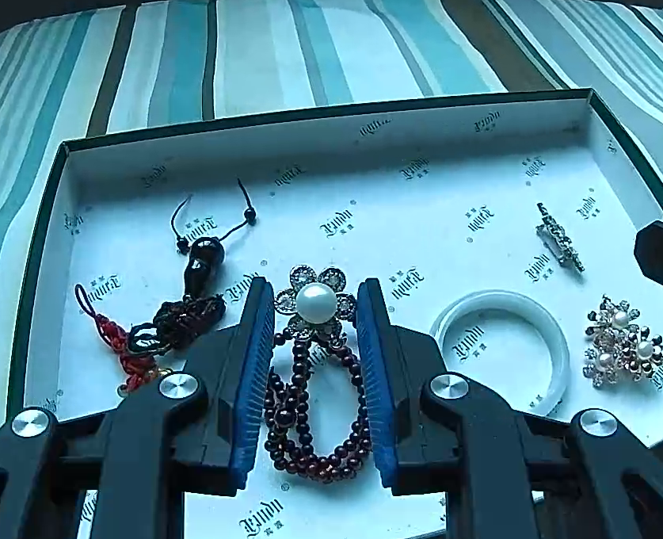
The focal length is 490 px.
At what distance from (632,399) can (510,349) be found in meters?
0.072

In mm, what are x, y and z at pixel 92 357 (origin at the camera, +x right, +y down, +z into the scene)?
(-111, 46, 209)

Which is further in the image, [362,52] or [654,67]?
[654,67]

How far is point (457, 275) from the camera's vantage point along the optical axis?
0.240 meters

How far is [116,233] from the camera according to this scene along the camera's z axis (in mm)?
245

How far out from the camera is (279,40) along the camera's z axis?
34.7 centimetres

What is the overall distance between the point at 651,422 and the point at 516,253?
11.8cm

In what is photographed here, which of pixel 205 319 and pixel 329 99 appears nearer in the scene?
pixel 205 319

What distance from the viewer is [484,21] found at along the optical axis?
0.399 metres

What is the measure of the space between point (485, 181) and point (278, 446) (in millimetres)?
185

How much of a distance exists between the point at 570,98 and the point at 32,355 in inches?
13.08

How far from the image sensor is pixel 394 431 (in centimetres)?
7.8

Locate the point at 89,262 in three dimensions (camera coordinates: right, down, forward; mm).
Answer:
(-127, 1, 235)

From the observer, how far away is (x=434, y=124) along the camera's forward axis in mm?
272

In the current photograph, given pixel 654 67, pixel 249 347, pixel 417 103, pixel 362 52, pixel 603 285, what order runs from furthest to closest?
pixel 654 67 > pixel 362 52 > pixel 417 103 > pixel 603 285 > pixel 249 347

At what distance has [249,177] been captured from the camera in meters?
0.268

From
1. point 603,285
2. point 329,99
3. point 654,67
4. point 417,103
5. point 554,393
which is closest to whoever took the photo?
point 554,393

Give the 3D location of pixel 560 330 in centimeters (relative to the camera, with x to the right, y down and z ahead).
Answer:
(10.7, 3.3, 21.2)

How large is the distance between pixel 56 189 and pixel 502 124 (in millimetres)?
263

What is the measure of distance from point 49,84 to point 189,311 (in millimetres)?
278

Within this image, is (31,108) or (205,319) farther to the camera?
(31,108)

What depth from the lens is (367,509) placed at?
0.596 ft

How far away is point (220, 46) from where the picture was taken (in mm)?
356
